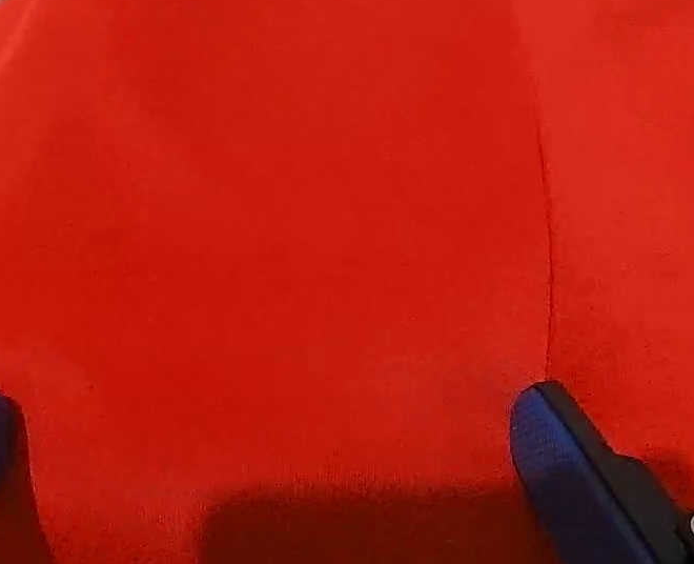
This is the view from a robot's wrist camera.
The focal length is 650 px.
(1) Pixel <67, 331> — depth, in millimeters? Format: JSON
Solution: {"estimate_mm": 112}
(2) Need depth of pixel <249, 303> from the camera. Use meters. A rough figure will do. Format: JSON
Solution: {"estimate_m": 0.12}
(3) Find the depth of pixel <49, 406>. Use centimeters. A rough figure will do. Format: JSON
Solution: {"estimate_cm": 11}
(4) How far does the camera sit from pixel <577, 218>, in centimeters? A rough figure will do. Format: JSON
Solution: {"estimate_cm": 13}
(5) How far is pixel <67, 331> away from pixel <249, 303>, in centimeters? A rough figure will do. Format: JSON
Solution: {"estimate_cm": 3}
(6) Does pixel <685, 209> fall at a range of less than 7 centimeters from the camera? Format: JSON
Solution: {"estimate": false}
